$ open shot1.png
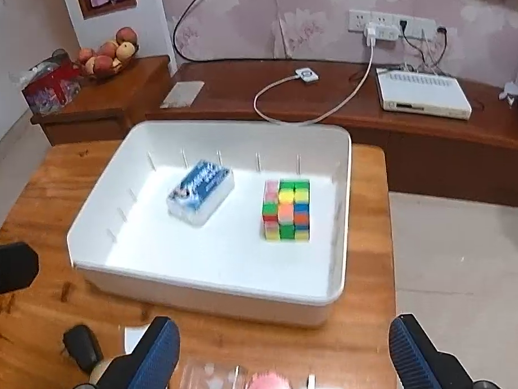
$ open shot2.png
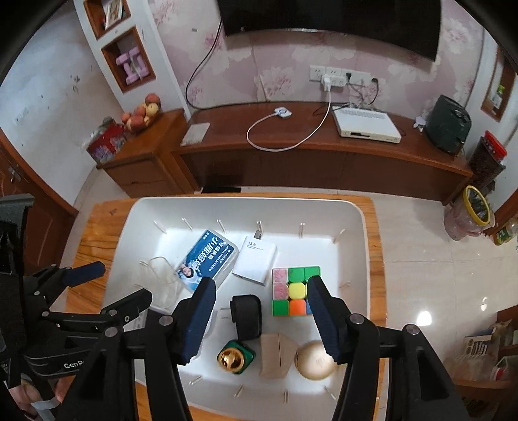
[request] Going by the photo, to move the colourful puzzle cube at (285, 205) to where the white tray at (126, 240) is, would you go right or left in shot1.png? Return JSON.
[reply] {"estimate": "left"}
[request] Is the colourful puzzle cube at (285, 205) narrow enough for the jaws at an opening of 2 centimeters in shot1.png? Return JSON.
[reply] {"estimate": false}
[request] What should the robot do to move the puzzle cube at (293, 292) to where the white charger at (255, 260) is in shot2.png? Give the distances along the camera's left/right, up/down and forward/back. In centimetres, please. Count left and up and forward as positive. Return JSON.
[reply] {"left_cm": 4.0, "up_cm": 2.6, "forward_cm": 4.9}
